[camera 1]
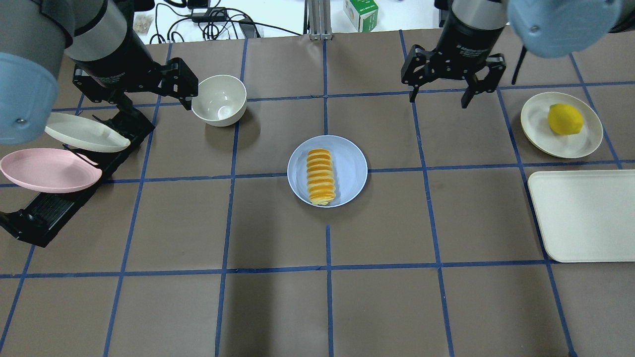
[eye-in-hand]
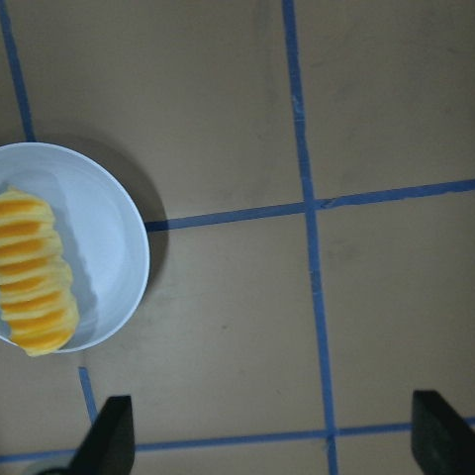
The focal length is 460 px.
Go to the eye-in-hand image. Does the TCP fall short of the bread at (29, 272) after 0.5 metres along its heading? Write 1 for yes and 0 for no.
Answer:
0
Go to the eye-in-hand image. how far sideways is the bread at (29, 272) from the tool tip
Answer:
0.19 metres left.
